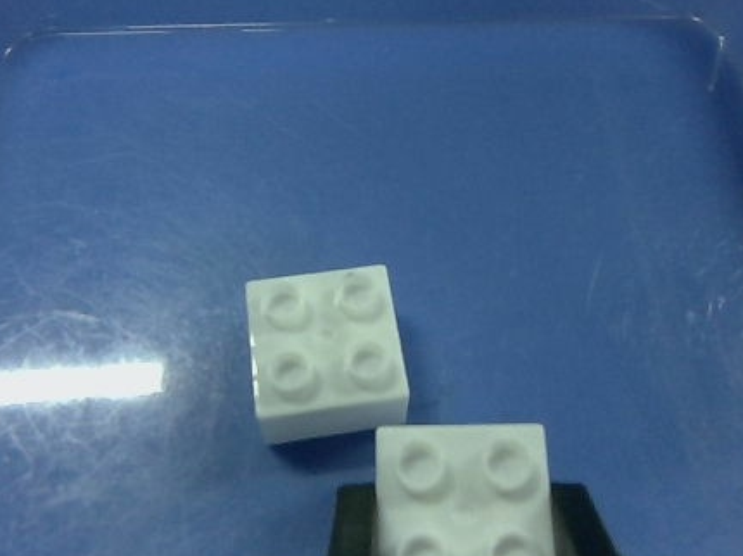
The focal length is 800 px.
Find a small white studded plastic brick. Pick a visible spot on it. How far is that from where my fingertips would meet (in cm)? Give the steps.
Where the fingertips would meet: pixel (461, 534), depth ~ 16.0 cm
Small white studded plastic brick: pixel (462, 491), depth ~ 14.9 cm
Forward = object depth - fingertip depth = 14.9 - 16.0 = -1.1 cm
Right of the fingertips ~ -0.1 cm
Down from the fingertips ~ -1.2 cm
Distance = sqrt(forward**2 + right**2 + down**2) = sqrt((-1.1)**2 + (-0.1)**2 + (-1.2)**2) = 1.6 cm
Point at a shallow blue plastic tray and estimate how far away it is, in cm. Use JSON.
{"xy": [624, 140], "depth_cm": 23.2}
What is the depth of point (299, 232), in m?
0.210
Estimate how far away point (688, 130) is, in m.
0.236
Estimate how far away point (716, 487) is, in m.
0.182
